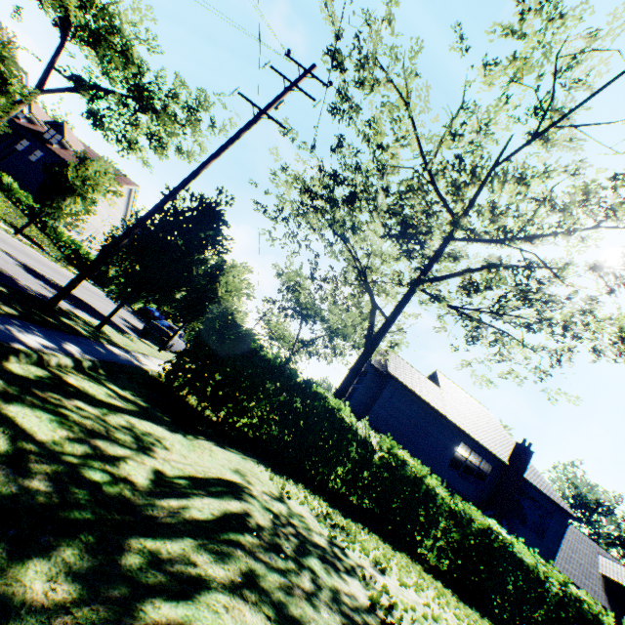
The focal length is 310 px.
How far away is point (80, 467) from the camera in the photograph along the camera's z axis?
11.3 ft

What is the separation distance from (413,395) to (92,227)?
43976 mm

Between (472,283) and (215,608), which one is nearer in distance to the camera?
(215,608)

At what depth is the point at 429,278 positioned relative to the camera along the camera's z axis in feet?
40.6

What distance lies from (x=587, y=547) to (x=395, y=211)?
32.1 meters

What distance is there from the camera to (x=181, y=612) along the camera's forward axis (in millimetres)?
2217

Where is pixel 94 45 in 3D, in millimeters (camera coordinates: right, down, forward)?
(-16086, -19685, 23031)

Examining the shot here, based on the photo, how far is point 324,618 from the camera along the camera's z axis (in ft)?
10.3

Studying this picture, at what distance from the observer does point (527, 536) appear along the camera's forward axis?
2039cm

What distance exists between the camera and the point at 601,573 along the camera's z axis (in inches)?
895

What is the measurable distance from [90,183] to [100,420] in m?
19.4

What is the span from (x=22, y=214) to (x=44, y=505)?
37.6 meters

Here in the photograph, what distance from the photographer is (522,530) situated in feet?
67.0

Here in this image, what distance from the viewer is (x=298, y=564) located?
3914mm

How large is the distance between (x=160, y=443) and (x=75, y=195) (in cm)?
1907

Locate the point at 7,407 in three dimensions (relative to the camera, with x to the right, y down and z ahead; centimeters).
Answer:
(-355, 111, 364)

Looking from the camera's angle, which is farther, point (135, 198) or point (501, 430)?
point (135, 198)

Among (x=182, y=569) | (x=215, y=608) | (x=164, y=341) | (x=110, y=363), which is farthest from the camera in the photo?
(x=164, y=341)

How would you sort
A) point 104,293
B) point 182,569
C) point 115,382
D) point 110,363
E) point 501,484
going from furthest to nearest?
point 104,293 > point 501,484 > point 110,363 > point 115,382 > point 182,569

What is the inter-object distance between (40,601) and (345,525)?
6590mm

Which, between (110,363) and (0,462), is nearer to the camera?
(0,462)

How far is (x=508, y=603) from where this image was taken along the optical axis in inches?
401

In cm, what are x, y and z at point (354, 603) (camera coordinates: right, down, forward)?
(53, 364, 392)
